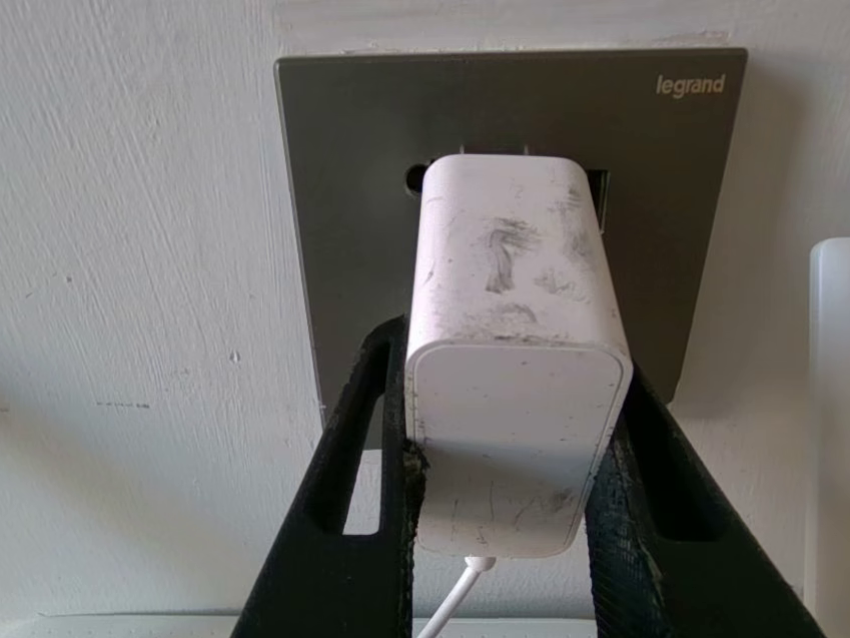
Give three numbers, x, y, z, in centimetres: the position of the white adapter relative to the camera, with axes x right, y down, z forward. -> [1.2, 0.1, 9.2]
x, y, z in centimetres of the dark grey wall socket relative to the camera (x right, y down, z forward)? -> [3.6, -4.9, 12.2]
